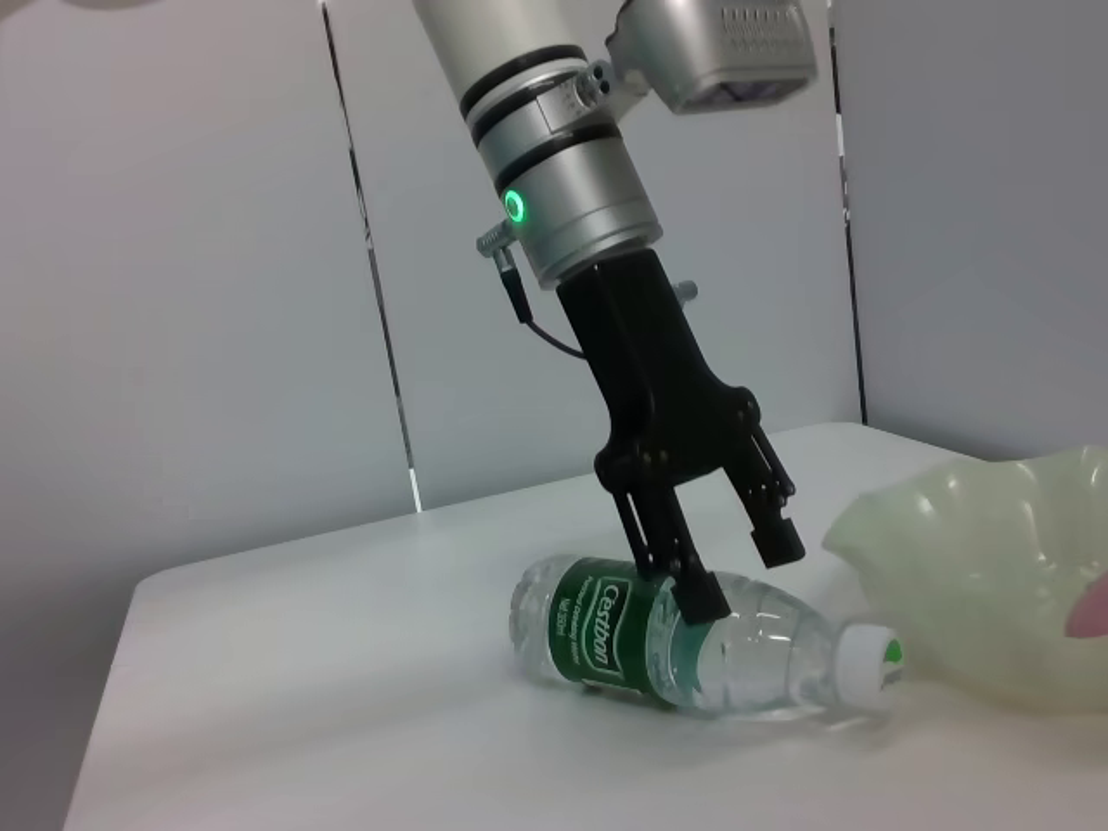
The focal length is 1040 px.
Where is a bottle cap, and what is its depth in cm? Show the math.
Pixel: (868, 653)
Edge pixels: (864, 710), (872, 626)
Size in the image = √((872 − 864)² + (710 − 626)²) = 84 px
Real size ≈ 3.3 cm
Distance from the camera = focal length × real size ÷ size in the image = 1040 × 3.3 ÷ 84 = 40.9 cm
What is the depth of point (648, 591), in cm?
46.4
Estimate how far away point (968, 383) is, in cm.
79.7
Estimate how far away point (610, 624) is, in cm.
46.3
